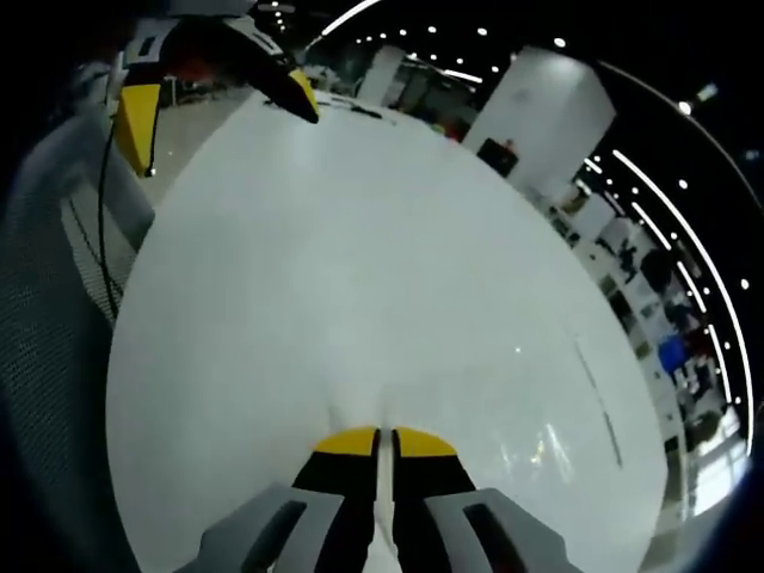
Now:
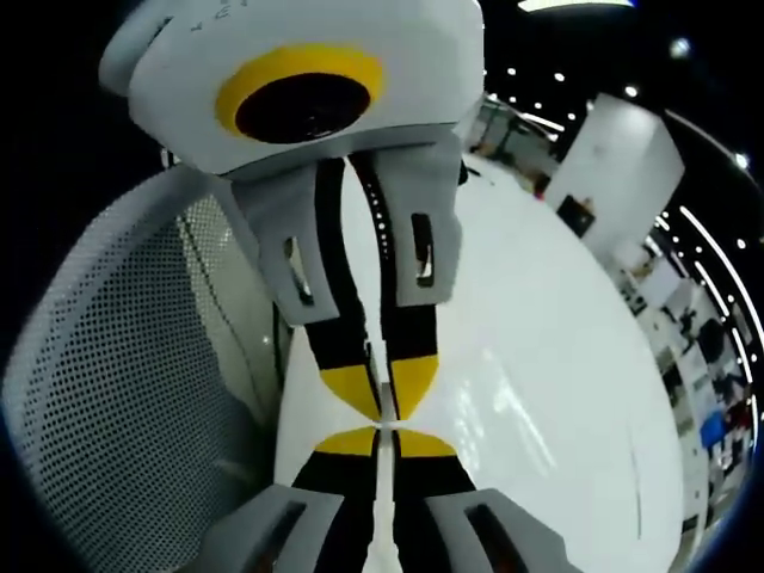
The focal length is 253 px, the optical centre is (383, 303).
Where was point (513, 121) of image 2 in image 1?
[434, 78]
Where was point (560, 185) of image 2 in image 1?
[479, 130]
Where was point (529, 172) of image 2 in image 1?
[449, 124]
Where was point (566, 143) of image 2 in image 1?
[486, 93]
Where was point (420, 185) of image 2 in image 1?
out of view
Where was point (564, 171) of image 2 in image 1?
[483, 117]
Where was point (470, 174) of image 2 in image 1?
[369, 116]
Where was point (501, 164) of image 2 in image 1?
[420, 118]
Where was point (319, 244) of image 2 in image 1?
moved
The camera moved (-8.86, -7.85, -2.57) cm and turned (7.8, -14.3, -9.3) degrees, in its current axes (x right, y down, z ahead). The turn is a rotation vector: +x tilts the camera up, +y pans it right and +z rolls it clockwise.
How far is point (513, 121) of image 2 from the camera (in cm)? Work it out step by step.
Match in image 1: (434, 78)
Lens distortion: too large to triangulate
Depth by eye ≈ 361.7 cm
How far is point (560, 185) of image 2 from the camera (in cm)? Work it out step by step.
Match in image 1: (479, 130)
Lens distortion: too large to triangulate
Depth by eye ≈ 233.6 cm
